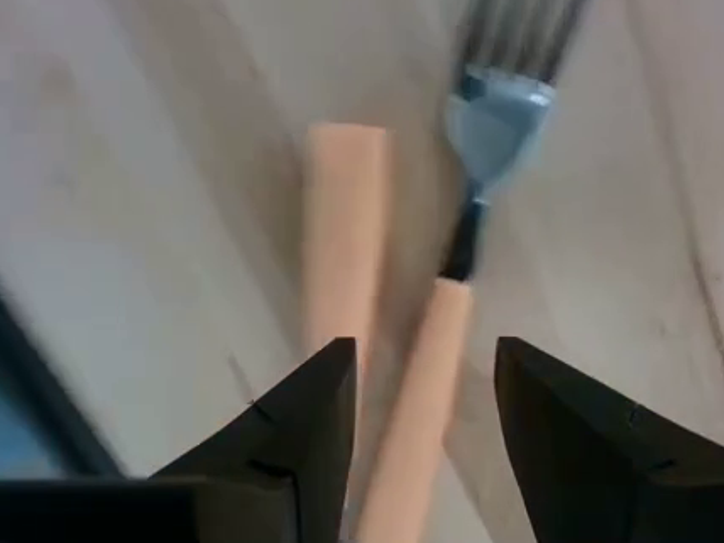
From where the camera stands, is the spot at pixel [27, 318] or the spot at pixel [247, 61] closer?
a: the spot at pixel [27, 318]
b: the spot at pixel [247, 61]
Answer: b: the spot at pixel [247, 61]
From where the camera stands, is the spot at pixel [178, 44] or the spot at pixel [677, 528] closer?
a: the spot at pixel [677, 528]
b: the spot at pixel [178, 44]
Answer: a: the spot at pixel [677, 528]
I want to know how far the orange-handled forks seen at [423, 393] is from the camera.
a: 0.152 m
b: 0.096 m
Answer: a: 0.152 m
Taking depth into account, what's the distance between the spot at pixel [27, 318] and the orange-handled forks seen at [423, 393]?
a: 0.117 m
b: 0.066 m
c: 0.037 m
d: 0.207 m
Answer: a: 0.117 m
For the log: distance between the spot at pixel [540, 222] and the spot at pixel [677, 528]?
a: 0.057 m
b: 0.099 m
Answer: b: 0.099 m
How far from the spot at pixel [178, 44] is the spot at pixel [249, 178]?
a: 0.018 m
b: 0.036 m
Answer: b: 0.036 m
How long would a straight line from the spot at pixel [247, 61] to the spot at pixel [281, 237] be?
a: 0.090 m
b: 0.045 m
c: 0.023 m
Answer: b: 0.045 m
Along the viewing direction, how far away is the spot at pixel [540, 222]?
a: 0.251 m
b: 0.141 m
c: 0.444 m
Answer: b: 0.141 m
